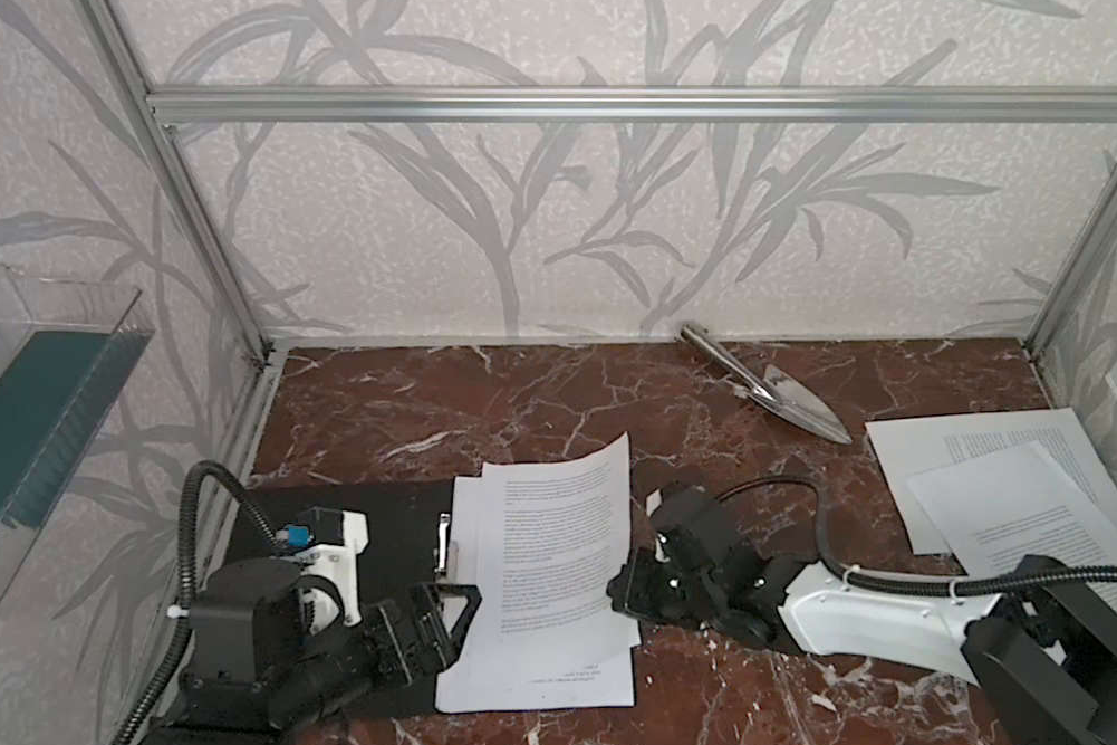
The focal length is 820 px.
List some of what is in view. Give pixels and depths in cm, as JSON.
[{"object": "silver metal trowel", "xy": [770, 387], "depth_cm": 117.6}, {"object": "aluminium frame post", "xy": [236, 297], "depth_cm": 117.4}]
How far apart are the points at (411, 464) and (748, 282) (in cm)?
54.8
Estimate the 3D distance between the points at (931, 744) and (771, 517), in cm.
31.4
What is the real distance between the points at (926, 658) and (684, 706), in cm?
38.6
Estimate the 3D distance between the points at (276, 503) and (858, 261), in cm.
86.7
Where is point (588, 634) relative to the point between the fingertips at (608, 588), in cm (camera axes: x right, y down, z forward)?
-2.3, 5.9, 2.7
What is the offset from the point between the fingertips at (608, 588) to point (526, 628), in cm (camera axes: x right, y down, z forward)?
-9.4, 5.1, 2.7
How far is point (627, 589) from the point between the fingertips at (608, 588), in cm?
11.1
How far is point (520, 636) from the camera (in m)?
0.94
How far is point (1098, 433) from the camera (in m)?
1.15
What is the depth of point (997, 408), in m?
1.17
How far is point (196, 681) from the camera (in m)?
0.51
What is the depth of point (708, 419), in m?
1.15
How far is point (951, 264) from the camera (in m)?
1.19
